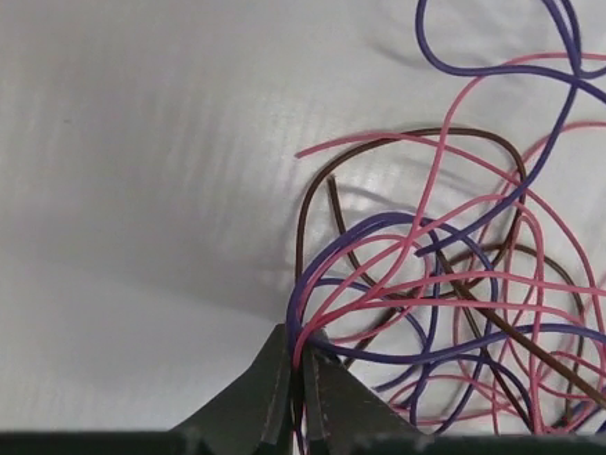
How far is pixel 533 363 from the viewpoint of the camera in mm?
167

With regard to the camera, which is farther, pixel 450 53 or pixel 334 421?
pixel 450 53

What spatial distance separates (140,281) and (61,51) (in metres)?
0.06

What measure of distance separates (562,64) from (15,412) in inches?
7.19

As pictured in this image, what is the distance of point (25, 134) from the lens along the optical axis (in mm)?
133

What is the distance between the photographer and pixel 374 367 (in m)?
0.16

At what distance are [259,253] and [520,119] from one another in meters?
0.08

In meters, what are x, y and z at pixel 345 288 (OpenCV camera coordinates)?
(0.010, 0.017, 0.149)

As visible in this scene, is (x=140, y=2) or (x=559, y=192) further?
(x=559, y=192)

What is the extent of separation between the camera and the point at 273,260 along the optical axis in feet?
0.50

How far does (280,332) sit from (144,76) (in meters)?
0.07

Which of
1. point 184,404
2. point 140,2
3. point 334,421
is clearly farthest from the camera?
point 184,404

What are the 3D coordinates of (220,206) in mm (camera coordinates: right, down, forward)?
(-23, -5, 146)

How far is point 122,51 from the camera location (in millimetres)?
134

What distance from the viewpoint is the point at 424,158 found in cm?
15.5

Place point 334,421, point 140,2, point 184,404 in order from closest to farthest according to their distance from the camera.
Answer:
point 334,421 < point 140,2 < point 184,404

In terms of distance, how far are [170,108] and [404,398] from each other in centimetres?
10.9

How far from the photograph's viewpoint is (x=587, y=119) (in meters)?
0.16

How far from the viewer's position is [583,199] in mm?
167

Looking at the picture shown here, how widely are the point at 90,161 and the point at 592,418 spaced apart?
0.18m

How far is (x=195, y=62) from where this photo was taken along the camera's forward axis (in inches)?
5.44

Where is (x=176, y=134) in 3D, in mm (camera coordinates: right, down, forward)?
(-33, -23, 140)
